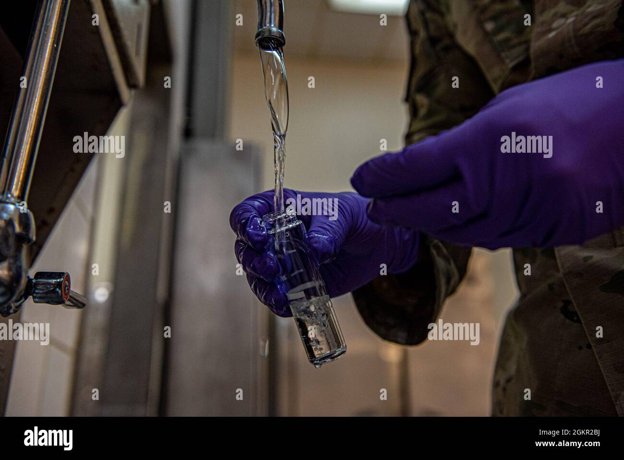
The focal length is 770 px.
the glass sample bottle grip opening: 0.024 metres
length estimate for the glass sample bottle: 0.096 metres
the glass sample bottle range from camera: 0.469 metres
